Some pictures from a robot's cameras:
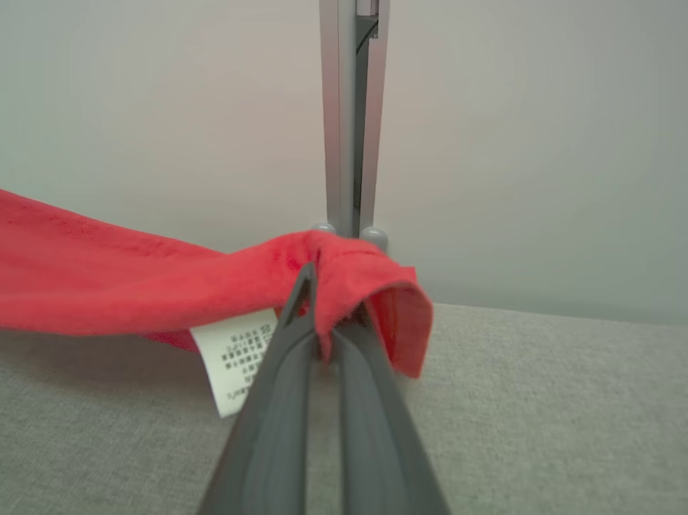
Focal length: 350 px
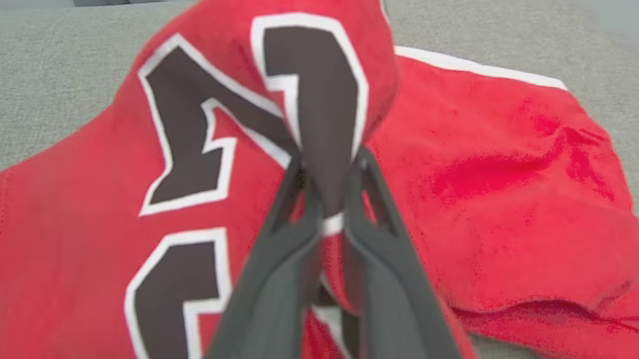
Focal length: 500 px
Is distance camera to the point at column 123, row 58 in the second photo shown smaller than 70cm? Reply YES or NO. YES
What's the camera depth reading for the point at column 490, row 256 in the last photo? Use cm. 16.8cm
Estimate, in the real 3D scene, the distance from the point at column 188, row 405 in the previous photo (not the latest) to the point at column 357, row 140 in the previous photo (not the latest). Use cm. 36.0cm
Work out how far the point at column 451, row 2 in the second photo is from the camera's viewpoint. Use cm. 33.3cm
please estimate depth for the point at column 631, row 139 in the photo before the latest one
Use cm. 37.0cm
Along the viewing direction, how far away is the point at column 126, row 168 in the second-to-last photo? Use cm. 49.2cm
